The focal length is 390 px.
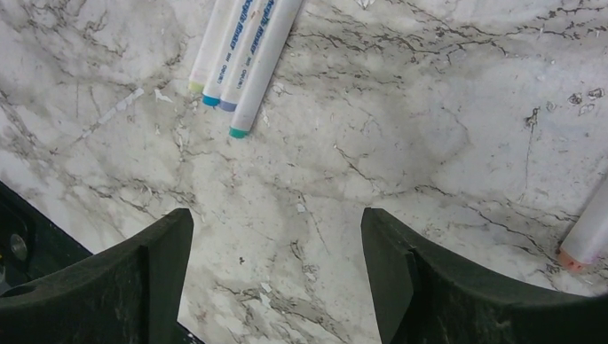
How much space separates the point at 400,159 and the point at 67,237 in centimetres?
33.8

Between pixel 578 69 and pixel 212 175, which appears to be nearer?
pixel 578 69

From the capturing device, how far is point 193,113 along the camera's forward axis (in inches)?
10.36

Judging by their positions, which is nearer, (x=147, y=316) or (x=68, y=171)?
(x=147, y=316)

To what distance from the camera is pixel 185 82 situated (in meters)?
0.261

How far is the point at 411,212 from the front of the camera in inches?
8.17

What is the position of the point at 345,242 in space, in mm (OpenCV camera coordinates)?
(25, 42, 230)

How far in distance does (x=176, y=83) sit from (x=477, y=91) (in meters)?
0.191

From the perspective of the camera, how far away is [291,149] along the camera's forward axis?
9.18 inches

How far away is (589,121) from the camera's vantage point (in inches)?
6.43

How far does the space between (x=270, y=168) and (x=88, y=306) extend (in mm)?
175

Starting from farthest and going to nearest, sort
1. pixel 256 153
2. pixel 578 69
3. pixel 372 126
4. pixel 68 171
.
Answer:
pixel 68 171 → pixel 256 153 → pixel 372 126 → pixel 578 69

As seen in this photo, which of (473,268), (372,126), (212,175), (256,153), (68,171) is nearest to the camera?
(473,268)

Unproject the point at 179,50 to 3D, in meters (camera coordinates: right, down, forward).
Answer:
(-0.084, -0.083, 0.257)

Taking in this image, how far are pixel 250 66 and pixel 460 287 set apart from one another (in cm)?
18.4

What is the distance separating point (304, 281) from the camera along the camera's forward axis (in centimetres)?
25.0

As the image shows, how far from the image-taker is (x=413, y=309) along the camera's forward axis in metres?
0.091

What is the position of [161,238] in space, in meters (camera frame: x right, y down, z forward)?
(-0.041, 0.019, 0.110)

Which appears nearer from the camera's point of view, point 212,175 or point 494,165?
point 494,165

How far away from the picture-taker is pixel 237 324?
0.286m

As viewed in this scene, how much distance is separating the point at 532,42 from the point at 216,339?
0.938ft

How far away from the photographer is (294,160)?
234 millimetres

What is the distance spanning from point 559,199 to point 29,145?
1.417 ft
